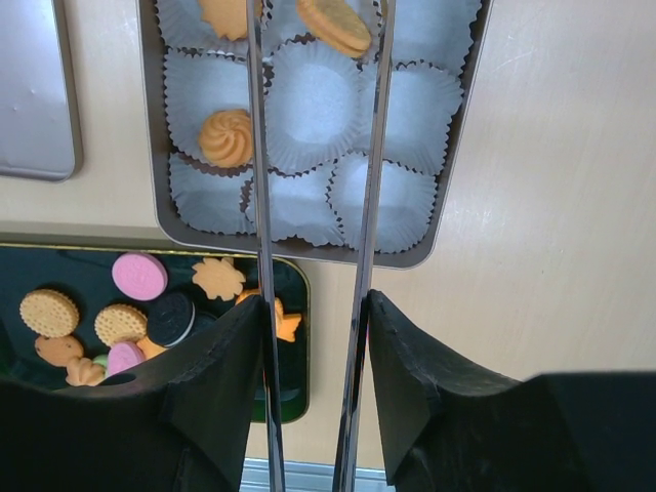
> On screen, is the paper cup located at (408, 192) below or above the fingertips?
Above
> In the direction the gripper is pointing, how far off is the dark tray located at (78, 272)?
12.7 centimetres
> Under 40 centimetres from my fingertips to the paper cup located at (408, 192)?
Yes
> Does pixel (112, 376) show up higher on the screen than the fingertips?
No
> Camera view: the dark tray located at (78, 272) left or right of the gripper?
Left
